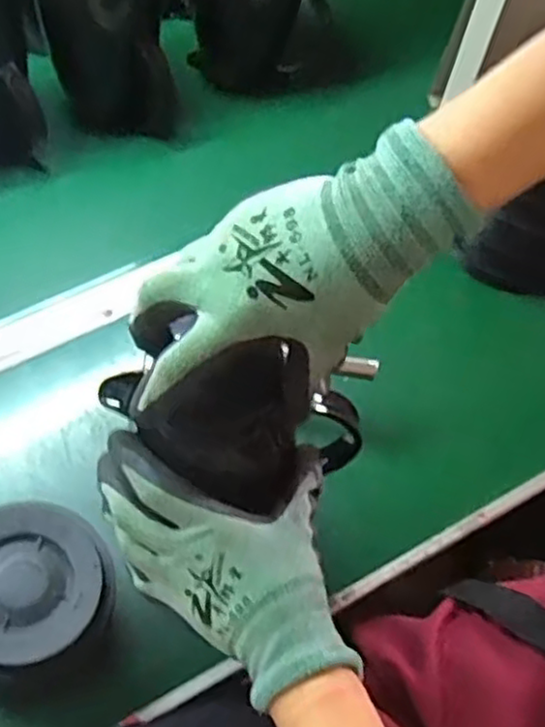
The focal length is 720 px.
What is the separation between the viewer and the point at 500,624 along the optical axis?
1.624 feet

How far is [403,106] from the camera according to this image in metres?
0.878

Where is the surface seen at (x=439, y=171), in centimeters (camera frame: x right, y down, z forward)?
(6.6, -7.7, 31.4)

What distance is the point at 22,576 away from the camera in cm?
46.5

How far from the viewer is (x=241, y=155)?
33.23 inches

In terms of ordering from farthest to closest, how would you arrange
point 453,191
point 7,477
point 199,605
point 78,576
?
1. point 7,477
2. point 78,576
3. point 199,605
4. point 453,191

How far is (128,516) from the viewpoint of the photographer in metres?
0.416

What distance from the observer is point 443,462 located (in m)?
0.637

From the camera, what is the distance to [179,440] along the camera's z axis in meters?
0.398

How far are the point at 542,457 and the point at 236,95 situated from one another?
0.563m

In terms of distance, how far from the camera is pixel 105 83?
0.830m

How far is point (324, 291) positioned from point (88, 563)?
0.271m

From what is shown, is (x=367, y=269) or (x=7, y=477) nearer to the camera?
(x=367, y=269)

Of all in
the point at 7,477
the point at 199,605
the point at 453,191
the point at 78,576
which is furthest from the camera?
the point at 7,477

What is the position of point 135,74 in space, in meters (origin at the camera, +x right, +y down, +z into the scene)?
(-0.162, -0.328, 0.848)

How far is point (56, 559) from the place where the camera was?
47.6cm

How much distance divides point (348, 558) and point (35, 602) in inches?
9.90

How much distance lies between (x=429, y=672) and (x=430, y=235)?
11.88 inches

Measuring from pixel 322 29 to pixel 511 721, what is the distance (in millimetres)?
729

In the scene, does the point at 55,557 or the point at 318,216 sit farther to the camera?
the point at 55,557

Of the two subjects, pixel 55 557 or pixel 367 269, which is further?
pixel 55 557

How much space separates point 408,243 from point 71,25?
2.086 ft

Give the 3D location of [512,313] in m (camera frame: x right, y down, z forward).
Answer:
(0.229, -0.044, 0.738)
